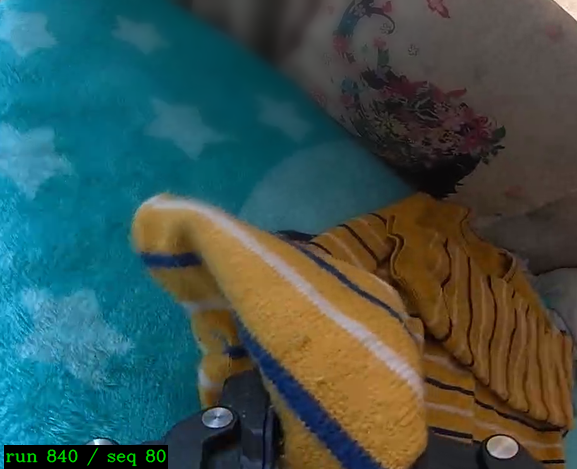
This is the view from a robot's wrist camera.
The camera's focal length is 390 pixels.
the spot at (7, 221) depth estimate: 6.6 in
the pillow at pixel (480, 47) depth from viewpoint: 10.1 in
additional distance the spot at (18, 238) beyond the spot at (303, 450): 3.7 in
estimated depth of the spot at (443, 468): 2.5 in
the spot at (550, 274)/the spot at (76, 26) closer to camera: The spot at (76, 26)
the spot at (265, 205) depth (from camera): 11.0 in
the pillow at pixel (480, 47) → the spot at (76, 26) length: 12.9 in
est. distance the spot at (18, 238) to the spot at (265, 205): 6.6 in
